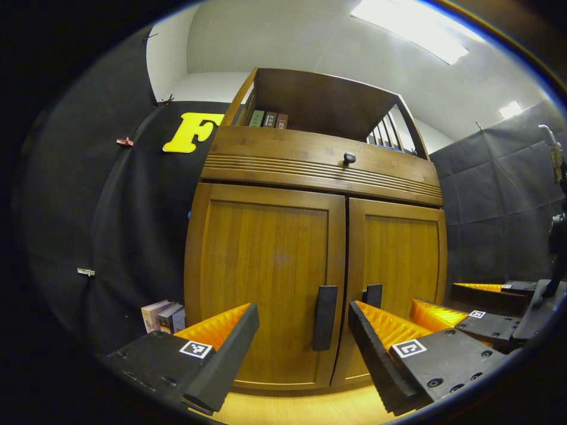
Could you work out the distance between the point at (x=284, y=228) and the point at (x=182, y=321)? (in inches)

Roughly 14.9in.

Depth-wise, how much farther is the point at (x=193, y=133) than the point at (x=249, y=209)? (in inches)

Roughly 19.5in.

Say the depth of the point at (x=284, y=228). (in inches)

Roughly 12.7in.

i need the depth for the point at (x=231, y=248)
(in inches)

Roughly 12.0in.

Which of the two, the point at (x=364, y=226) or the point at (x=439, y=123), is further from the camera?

The point at (x=439, y=123).

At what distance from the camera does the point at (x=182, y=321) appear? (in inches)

Roughly 13.7in.

